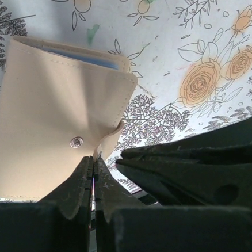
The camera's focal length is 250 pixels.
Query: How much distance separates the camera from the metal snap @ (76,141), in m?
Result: 0.144 m or so.
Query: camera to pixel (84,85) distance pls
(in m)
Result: Around 0.132 m.
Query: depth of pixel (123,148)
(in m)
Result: Estimated at 0.215 m.
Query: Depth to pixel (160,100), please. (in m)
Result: Around 0.203 m.
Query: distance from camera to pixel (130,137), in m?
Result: Pixel (130,137) sits about 0.211 m away.
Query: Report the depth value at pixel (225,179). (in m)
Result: About 0.079 m from the camera.
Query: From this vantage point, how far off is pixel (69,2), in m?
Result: That's 0.130 m.
